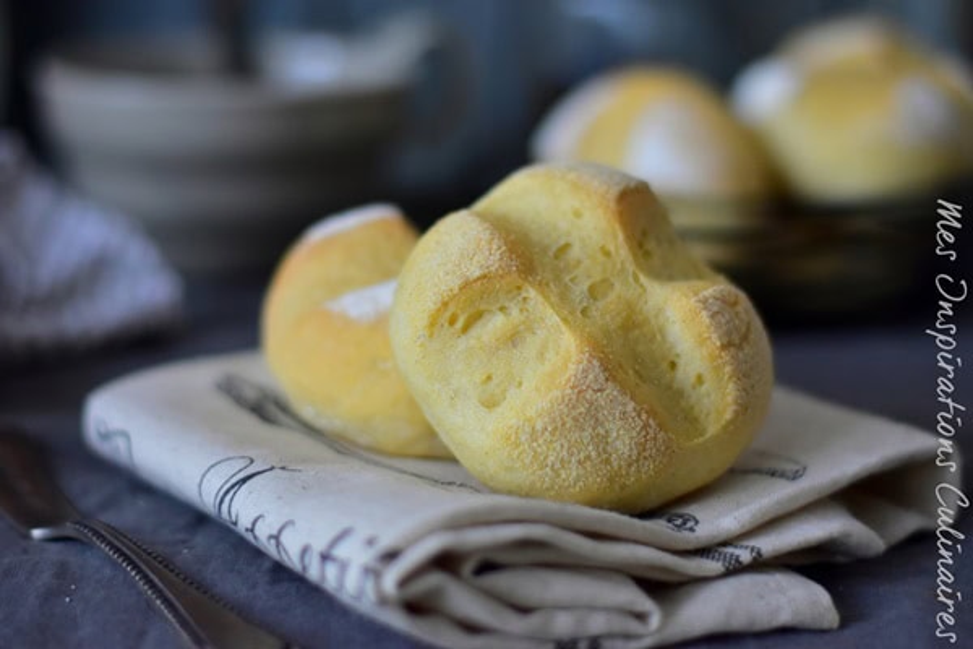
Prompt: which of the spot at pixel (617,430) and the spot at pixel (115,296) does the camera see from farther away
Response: The spot at pixel (115,296) is deeper.

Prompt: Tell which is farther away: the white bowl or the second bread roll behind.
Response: The white bowl is further.

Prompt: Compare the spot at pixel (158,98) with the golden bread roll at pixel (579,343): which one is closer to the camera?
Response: Should be the golden bread roll at pixel (579,343).

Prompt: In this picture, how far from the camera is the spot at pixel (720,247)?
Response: Maybe 70 centimetres.

